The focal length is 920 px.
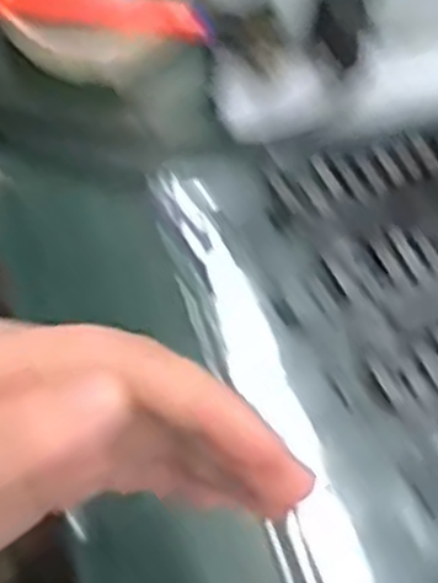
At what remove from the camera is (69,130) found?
39.4 cm

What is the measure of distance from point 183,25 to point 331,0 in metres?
0.065

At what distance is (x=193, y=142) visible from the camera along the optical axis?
38.0cm

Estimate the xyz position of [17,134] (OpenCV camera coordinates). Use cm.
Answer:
(-8.8, -6.9, 40.4)

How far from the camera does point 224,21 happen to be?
38.6cm

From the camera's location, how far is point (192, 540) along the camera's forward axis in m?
0.344

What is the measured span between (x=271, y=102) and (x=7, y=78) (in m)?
0.120

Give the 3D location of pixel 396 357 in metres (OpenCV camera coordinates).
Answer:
(0.067, 0.024, 0.347)

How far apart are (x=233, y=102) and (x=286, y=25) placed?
0.162 feet

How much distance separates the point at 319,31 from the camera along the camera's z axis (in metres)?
0.395

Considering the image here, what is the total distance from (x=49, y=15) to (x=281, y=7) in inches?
3.97

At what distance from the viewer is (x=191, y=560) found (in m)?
0.344

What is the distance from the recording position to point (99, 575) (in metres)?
0.347

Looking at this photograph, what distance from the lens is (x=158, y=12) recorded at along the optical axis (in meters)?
0.392

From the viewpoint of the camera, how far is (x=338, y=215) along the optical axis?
1.206ft

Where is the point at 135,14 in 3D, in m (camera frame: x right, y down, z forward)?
(-0.037, -0.121, 0.393)

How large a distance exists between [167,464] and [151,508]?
4.25 inches
